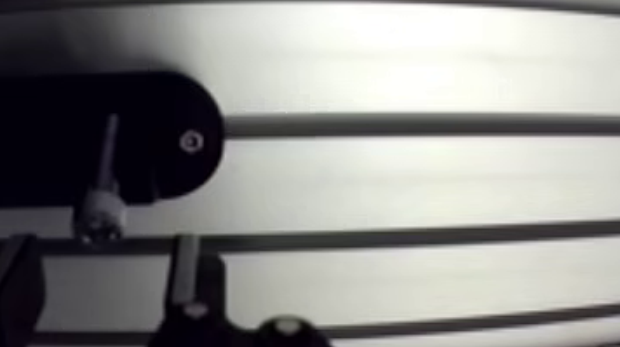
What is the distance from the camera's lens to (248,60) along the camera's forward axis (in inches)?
8.69

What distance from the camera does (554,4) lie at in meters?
0.228

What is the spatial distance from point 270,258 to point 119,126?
0.277ft

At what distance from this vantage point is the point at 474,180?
0.256 m

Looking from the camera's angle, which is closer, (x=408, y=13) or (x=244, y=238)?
(x=408, y=13)

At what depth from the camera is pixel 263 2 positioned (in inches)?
8.34

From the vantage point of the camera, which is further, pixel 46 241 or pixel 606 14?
pixel 46 241

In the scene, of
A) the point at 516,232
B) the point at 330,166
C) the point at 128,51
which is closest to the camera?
the point at 128,51

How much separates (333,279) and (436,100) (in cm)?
8.6

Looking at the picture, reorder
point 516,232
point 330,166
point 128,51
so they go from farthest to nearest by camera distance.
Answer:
point 516,232, point 330,166, point 128,51

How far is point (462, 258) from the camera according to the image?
275 millimetres

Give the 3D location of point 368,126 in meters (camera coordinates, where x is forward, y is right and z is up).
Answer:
(0.244, 0.021, 0.017)

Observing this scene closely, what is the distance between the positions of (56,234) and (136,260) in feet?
0.110

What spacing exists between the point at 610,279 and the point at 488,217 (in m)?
0.084

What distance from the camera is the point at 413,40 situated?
0.736 feet

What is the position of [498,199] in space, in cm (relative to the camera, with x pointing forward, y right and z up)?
(26.2, 7.6, -1.0)

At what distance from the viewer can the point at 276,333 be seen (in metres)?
0.125

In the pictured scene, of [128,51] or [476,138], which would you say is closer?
[128,51]

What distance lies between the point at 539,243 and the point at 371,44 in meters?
0.120

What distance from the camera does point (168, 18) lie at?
0.688 ft

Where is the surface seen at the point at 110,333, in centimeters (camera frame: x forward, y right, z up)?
(28.0, -8.7, -7.1)

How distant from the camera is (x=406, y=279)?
0.276m

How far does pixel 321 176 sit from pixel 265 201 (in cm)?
2.3
